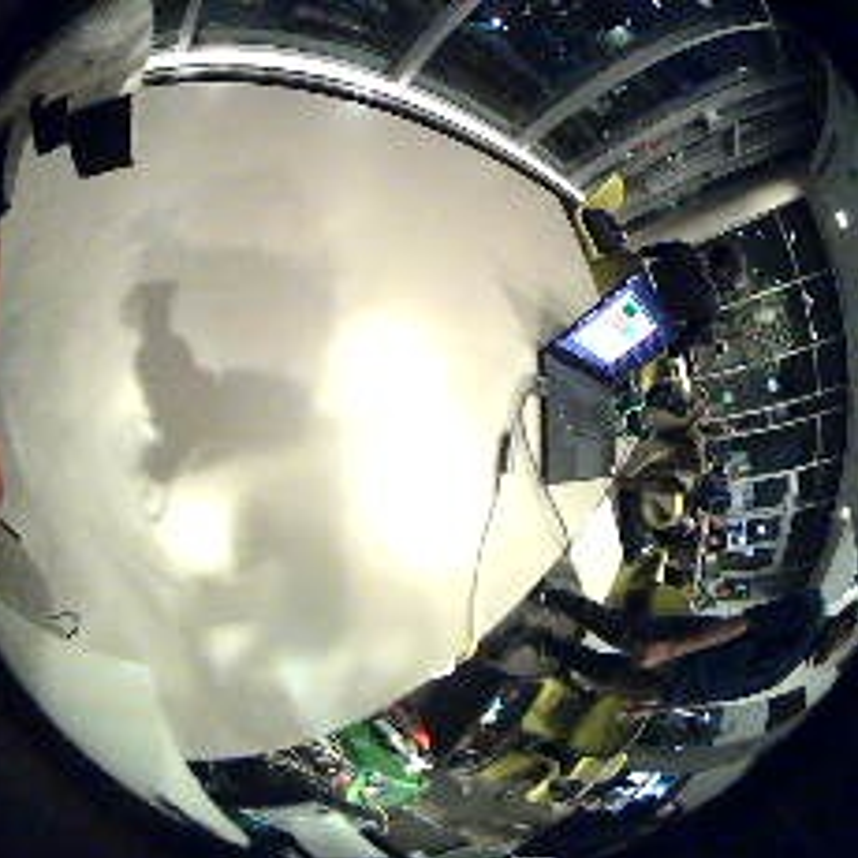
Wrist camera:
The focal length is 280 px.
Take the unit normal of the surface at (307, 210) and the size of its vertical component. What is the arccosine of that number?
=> approx. 0°
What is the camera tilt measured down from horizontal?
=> approx. 55°
